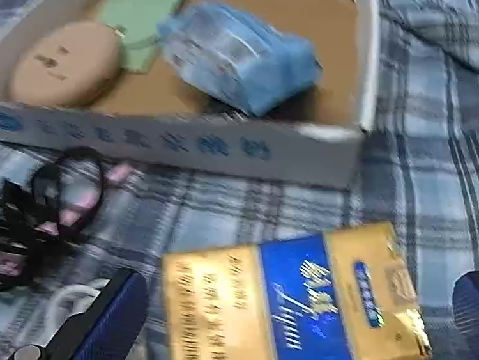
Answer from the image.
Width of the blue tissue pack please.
Something like 43 mm.

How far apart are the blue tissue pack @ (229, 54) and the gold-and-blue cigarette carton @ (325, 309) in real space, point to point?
Approximately 110 mm.

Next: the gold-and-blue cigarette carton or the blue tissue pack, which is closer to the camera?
Should be the gold-and-blue cigarette carton.

